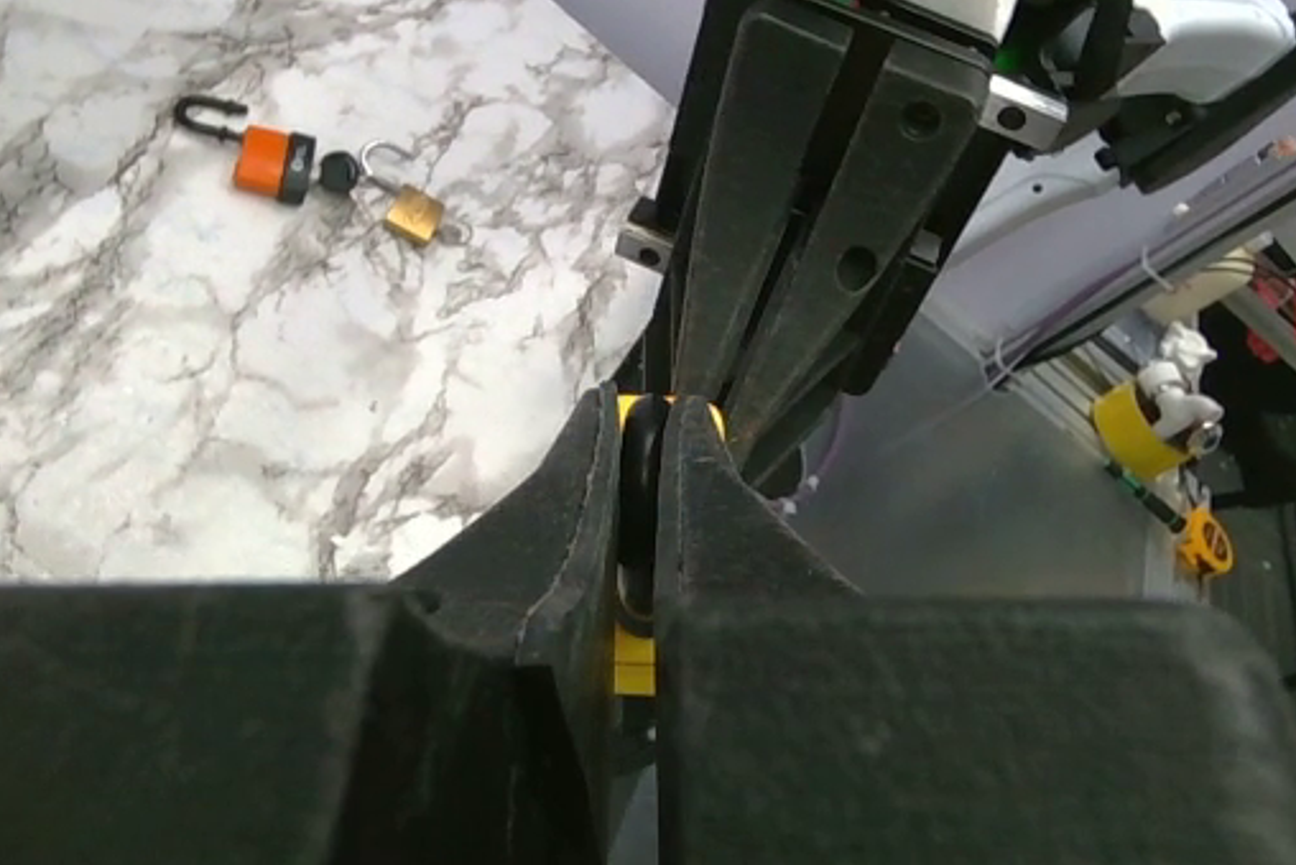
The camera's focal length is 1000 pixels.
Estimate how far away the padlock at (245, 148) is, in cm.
61.6
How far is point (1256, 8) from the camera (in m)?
0.455
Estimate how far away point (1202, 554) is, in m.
0.950
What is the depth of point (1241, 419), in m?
1.651
